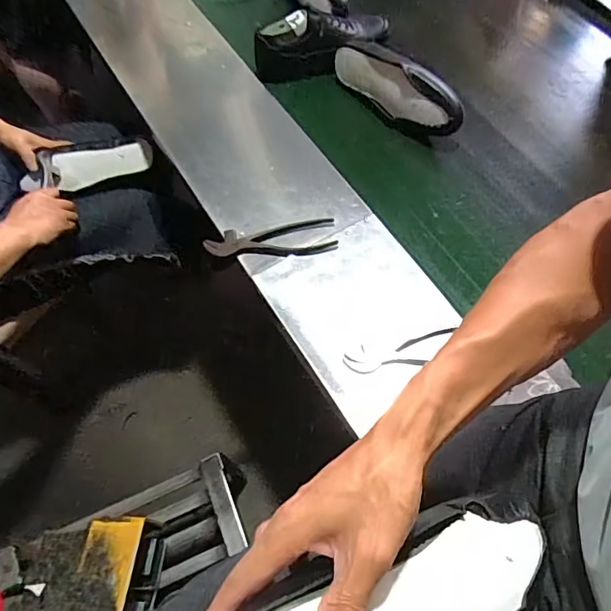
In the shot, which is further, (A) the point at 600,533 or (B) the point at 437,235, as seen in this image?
(B) the point at 437,235

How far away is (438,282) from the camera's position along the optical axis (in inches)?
29.05

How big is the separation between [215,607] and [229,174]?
2.330 feet

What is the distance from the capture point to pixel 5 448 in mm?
1326

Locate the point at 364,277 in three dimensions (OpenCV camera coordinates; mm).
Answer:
(95, -42, 743)

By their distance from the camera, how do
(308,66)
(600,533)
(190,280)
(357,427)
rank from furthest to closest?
(190,280)
(308,66)
(357,427)
(600,533)

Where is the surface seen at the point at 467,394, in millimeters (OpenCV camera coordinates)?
(108, 59, 306)

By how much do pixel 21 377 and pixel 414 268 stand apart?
1.035 m

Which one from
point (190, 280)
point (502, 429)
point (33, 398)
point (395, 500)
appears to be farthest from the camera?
point (33, 398)

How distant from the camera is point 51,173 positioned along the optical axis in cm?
105.1

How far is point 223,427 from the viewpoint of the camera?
144.1 centimetres

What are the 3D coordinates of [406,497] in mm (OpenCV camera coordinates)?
(60, 112, 270)

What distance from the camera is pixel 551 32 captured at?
1.068 m

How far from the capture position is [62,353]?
1.311 m

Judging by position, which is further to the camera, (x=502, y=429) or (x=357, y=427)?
(x=357, y=427)

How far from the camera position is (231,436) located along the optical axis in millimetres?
1444

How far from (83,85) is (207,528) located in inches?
56.08

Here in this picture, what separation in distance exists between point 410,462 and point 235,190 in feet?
2.158

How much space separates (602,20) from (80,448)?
1.628 metres

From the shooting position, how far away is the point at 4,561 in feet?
3.416

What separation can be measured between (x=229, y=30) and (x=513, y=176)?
2.724 ft

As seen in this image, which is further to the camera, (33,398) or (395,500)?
(33,398)

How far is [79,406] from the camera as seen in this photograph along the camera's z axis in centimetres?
136.5
